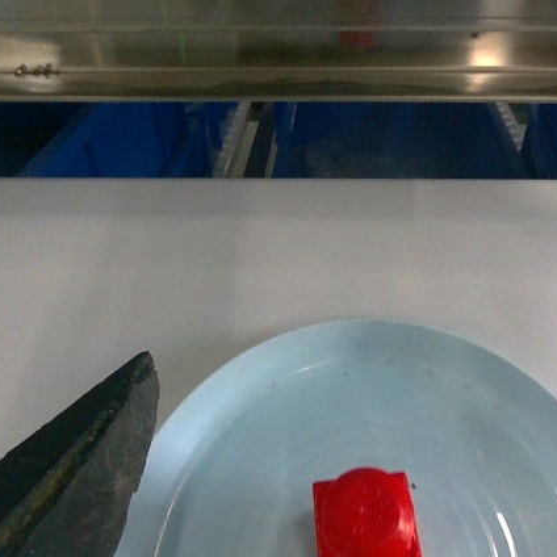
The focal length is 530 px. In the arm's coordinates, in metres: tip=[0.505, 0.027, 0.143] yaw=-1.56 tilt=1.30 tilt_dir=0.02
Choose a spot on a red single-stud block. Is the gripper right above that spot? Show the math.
Red single-stud block: pixel (368, 522)
Where the gripper would land: (366, 495)
Gap right in the image: about 0.001 m
Gap up in the image: about -0.006 m
Image right, in the arm's axes = (cos(yaw), sin(yaw)) = (cos(-1.56), sin(-1.56)) = (0.011, -1.000)
Image up, in the arm's axes = (-sin(yaw), cos(yaw)) = (1.000, 0.011)
Move = gap right * image right + gap up * image up = 0.001 * (0.011, -1.000) + (-0.006) * (1.000, 0.011) = (-0.006, -0.001) m
Target = tip + move = (0.505, 0.027) + (-0.006, -0.001) = (0.499, 0.026) m
Length of the move = sqrt((-0.006)^2 + (-0.001)^2) = 0.006 m
Lined up (within 0.02 m)? 0.006 < 0.02, so yes
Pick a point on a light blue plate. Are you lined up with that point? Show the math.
Light blue plate: pixel (333, 401)
Where the gripper would land: (366, 495)
Gap right in the image: about -0.010 m
Gap up in the image: about 0.058 m
Image right, in the arm's axes = (cos(yaw), sin(yaw)) = (cos(-1.56), sin(-1.56)) = (0.011, -1.000)
Image up, in the arm's axes = (-sin(yaw), cos(yaw)) = (1.000, 0.011)
Move = gap right * image right + gap up * image up = -0.010 * (0.011, -1.000) + 0.058 * (1.000, 0.011) = (0.058, 0.011) m
Target = tip + move = (0.505, 0.027) + (0.058, 0.011) = (0.563, 0.038) m
Length of the move = sqrt(0.058^2 + 0.011^2) = 0.059 m
Lined up (within 0.02 m)? 0.059 >= 0.02, so no
